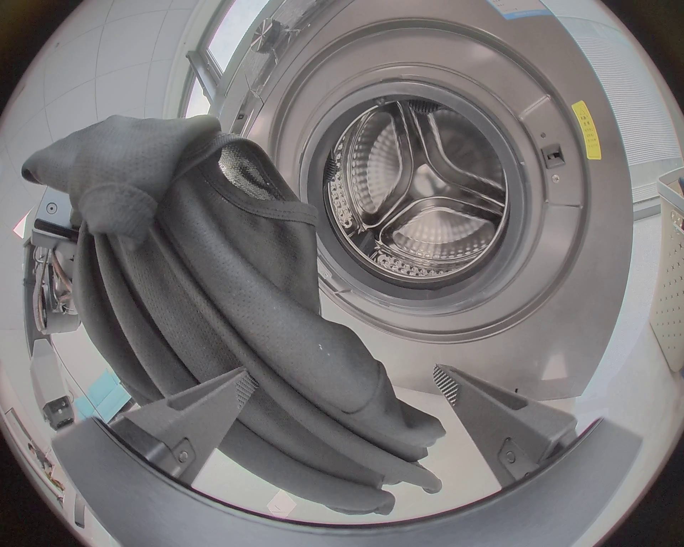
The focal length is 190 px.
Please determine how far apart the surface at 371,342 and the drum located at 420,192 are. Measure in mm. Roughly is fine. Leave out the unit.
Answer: 393
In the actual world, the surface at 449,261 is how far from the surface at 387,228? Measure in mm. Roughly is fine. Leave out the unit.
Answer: 213
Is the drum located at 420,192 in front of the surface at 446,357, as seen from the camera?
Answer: no
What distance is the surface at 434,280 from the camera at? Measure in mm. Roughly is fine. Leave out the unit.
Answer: 313
